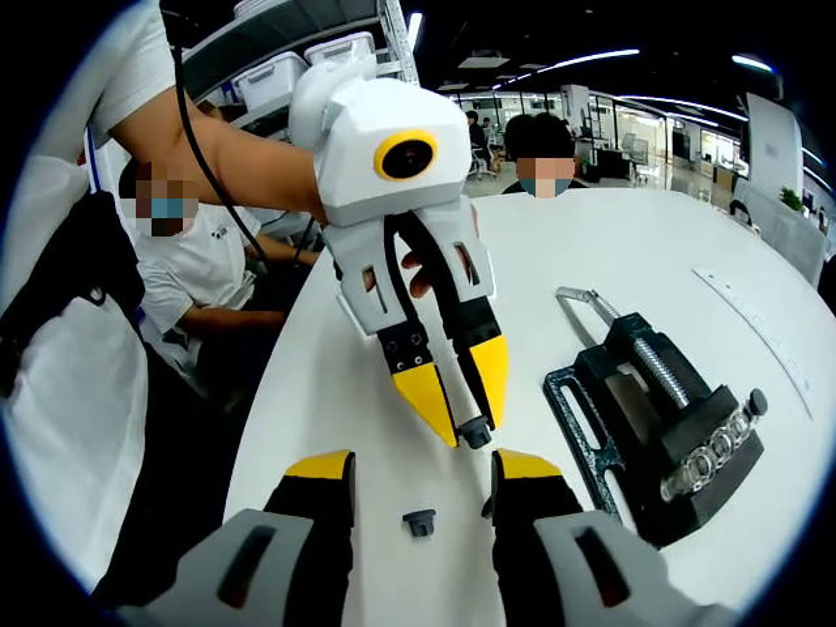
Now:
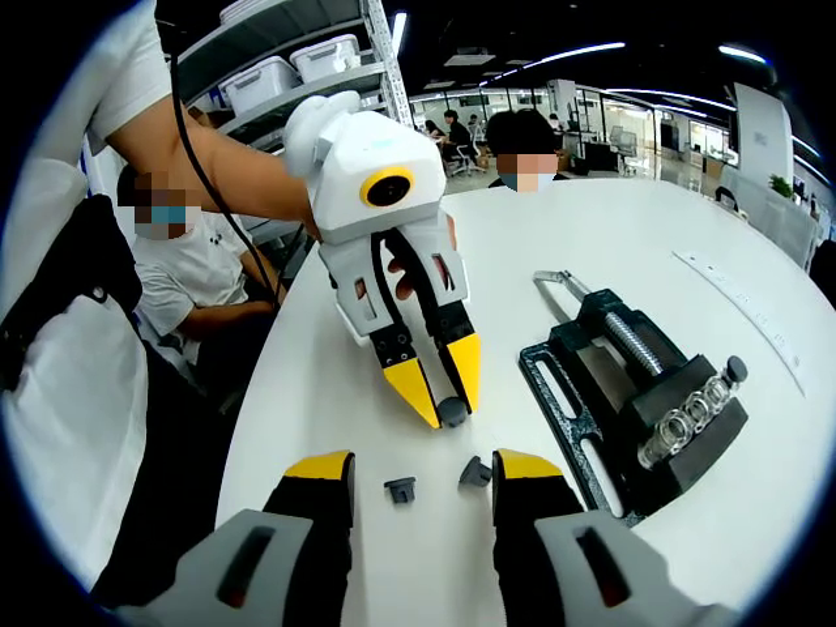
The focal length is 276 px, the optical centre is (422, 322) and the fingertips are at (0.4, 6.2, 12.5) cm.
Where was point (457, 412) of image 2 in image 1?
[478, 427]
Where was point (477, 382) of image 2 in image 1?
[502, 392]
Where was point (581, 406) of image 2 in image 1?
[606, 437]
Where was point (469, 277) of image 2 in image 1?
[494, 272]
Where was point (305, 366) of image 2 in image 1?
[311, 372]
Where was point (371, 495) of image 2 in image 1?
[381, 517]
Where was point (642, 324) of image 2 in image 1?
[667, 350]
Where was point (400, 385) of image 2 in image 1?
[413, 395]
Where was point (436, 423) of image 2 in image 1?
[453, 440]
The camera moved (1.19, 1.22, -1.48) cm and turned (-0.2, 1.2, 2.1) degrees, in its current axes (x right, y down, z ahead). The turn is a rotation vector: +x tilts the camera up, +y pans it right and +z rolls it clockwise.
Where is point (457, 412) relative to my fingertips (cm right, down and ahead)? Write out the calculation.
Same point in image 1: (478, 427)
Lens distortion: too large to triangulate
Depth by eye ≈ 16.1 cm
Right of the camera ≈ 2.1 cm
Down from the camera ≈ 5.4 cm
Offset = (right, down, depth) - fingertips = (2.1, 5.4, 16.1) - (0.4, 6.2, 12.5) = (1.7, -0.8, 3.6) cm
Between the fingers? no
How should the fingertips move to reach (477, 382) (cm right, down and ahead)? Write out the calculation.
Same point in image 1: (502, 392)
Lens distortion: too large to triangulate
Depth by eye ≈ 16.7 cm
Right of the camera = (x - centre x) · depth / focal length = (477 - 422) · 16.7 / 276 = 3.3 cm
Down from the camera = (y - centre y) · depth / focal length = (382 - 322) · 16.7 / 276 = 3.6 cm
Offset = (right, down, depth) - fingertips = (3.3, 3.6, 16.7) - (0.4, 6.2, 12.5) = (2.9, -2.6, 4.2) cm
Between the fingers? no
